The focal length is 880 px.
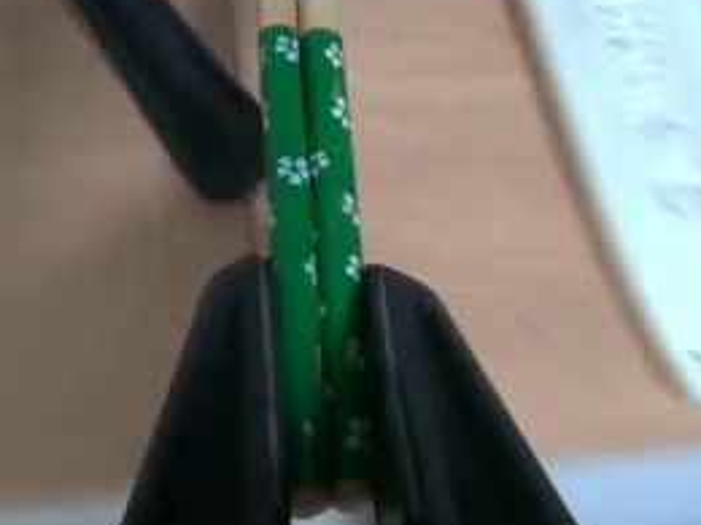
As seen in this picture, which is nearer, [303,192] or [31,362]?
[303,192]

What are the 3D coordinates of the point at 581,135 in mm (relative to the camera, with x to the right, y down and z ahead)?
(61, -34, 249)

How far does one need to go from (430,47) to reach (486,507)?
197mm

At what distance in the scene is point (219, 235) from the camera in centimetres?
22.1

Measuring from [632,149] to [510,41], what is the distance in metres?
0.049

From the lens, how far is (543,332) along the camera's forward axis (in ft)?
0.773

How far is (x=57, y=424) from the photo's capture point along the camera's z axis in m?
0.196

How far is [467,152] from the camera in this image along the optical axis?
24.9cm

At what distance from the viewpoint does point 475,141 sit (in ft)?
0.826

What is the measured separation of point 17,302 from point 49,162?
3.9 cm

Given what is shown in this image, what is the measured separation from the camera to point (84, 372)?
201 millimetres

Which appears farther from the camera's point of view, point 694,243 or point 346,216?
point 694,243

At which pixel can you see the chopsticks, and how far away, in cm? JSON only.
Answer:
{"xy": [306, 90], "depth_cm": 13.6}

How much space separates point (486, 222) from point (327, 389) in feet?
0.451

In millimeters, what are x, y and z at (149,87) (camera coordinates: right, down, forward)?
(-50, -43, 215)

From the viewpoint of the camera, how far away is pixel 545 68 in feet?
0.856

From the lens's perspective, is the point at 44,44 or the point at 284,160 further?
the point at 44,44

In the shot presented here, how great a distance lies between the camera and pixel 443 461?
90 millimetres
